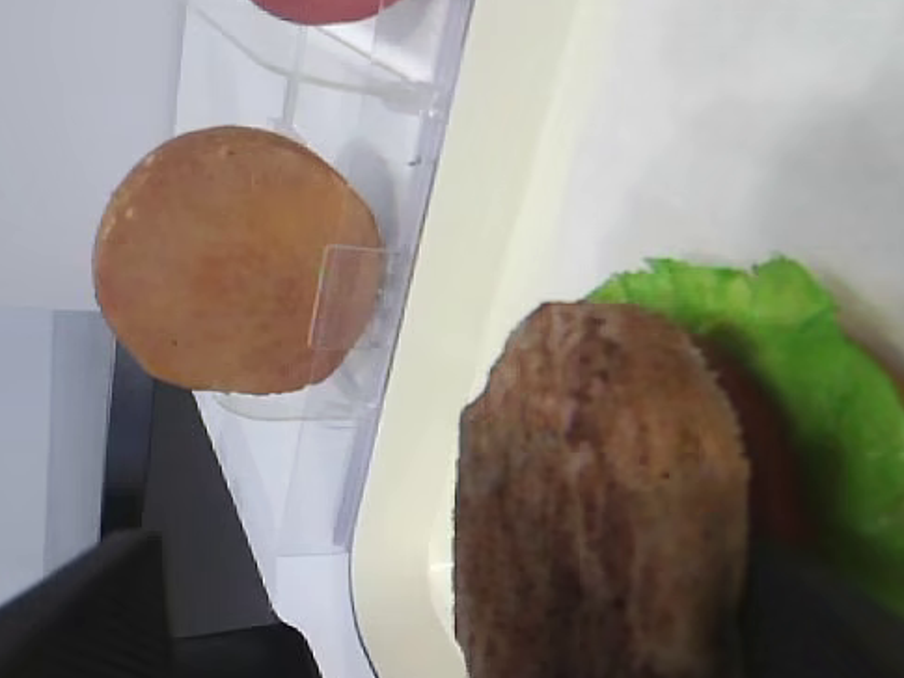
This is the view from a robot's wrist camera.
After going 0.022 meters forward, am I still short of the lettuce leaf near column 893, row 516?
no
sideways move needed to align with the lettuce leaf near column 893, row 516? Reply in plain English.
Seen from the wrist camera, the lettuce leaf near column 893, row 516 is offset from the fingertips by 61 millimeters to the right.
